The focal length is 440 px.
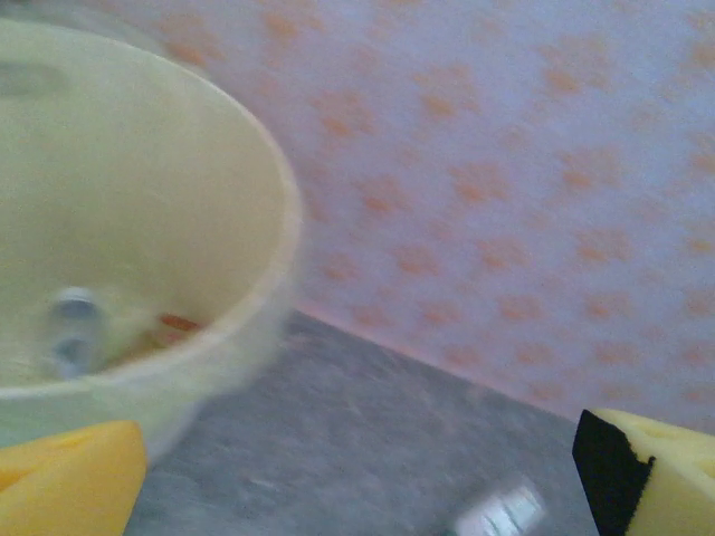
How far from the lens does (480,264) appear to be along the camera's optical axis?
0.486 meters

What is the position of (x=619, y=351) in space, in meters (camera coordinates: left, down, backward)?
(-0.333, 0.102, -0.542)

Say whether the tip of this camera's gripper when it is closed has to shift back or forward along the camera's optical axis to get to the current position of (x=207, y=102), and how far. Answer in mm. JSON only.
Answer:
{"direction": "forward", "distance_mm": 228}

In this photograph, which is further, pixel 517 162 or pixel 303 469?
pixel 303 469

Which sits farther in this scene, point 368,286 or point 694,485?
point 368,286

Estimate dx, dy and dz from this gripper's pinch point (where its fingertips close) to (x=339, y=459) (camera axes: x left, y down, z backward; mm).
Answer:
(16, 183, -408)

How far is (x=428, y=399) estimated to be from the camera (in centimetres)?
59.5

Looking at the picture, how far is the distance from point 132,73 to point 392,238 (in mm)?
286

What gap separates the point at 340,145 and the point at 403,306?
23.4 centimetres

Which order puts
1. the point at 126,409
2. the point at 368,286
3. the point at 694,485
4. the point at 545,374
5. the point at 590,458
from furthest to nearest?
the point at 545,374
the point at 368,286
the point at 126,409
the point at 590,458
the point at 694,485

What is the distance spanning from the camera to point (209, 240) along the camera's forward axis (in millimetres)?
397

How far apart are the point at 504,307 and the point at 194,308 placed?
355mm

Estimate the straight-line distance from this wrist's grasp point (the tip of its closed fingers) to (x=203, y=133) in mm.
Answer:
303

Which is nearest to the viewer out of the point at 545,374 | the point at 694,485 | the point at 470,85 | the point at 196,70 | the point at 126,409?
the point at 694,485

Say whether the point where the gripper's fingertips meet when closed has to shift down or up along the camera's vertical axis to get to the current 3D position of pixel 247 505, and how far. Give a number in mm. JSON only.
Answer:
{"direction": "down", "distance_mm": 203}

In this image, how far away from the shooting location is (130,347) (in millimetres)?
452

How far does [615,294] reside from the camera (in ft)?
1.565

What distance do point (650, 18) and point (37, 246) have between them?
52.7 cm

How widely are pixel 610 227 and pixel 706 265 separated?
10.7cm

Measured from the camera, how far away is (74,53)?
304 mm

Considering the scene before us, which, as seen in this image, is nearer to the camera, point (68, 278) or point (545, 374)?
point (68, 278)

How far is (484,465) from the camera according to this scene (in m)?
0.569

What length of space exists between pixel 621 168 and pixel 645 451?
1.219 ft

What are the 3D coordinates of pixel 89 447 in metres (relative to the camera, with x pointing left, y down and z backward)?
(0.047, 0.032, -0.078)

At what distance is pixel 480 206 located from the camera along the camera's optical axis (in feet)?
1.414

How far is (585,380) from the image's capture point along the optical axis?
597 mm

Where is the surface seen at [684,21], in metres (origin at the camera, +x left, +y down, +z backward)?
(-0.222, -0.166, -0.292)
